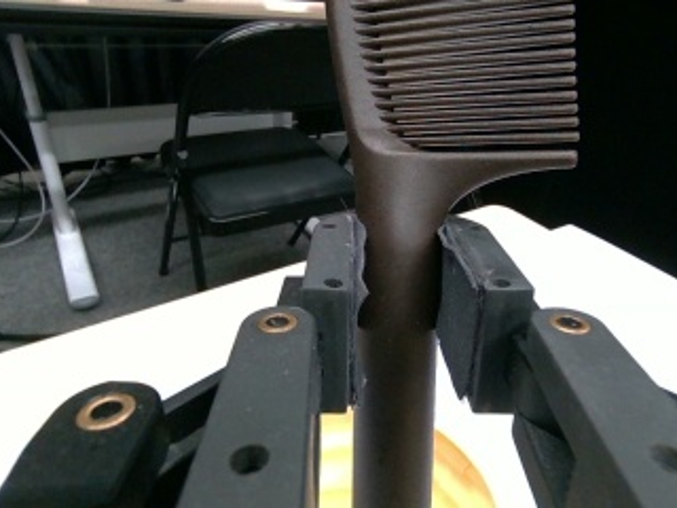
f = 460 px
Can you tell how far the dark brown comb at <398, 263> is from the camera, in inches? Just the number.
4
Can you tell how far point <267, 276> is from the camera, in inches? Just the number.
17
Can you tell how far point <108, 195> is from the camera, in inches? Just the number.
69
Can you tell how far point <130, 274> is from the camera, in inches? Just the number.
55
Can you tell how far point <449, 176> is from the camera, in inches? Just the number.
4
